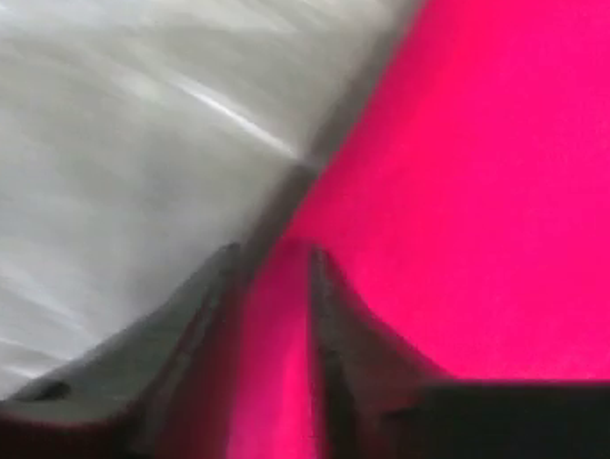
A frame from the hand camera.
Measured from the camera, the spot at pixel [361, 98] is 0.160 m away.
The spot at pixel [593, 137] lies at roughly 0.177 m from the camera.
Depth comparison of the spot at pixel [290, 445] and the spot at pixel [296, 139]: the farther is the spot at pixel [290, 445].
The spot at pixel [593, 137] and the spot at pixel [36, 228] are 0.138 m apart.
